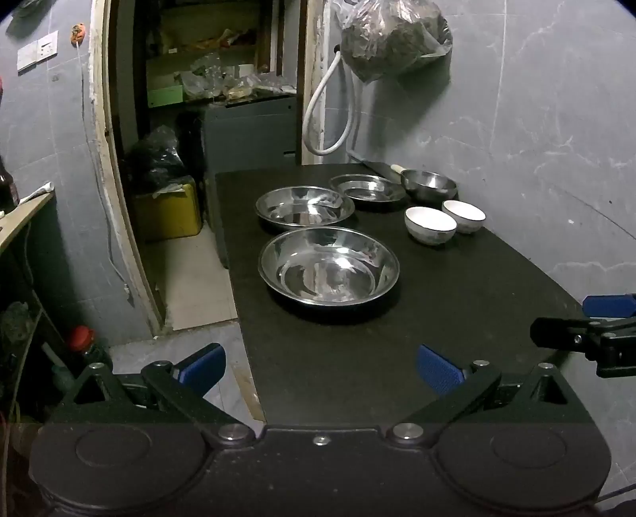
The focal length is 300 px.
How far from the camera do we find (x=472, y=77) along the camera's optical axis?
0.43 metres

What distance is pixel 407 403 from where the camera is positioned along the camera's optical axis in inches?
8.89

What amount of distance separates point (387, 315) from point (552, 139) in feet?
1.31

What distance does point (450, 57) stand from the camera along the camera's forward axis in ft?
1.50

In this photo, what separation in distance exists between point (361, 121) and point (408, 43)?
408mm

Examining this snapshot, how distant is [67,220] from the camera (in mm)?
719

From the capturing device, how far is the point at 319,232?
15.53 inches

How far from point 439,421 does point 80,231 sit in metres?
1.12

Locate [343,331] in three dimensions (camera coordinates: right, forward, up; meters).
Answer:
(0.023, 0.293, -0.057)

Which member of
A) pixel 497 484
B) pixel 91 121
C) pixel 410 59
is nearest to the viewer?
pixel 497 484

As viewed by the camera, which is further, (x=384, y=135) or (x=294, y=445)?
(x=384, y=135)

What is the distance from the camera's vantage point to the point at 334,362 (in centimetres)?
26.0

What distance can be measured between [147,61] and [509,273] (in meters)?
2.12

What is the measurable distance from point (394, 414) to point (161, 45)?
212.1 cm

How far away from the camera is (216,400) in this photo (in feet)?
2.99

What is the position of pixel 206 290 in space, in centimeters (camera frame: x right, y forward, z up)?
(-56.7, 139.7, -8.3)

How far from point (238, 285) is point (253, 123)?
1.05 meters

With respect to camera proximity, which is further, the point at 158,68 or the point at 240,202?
the point at 158,68

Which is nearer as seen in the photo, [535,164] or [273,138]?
[535,164]

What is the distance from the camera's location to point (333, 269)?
0.37 m

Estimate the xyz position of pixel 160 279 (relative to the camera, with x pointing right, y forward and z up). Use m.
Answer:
(-0.856, 1.431, -0.028)

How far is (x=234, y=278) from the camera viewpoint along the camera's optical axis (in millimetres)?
353

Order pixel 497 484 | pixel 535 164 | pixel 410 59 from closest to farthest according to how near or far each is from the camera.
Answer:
1. pixel 497 484
2. pixel 535 164
3. pixel 410 59
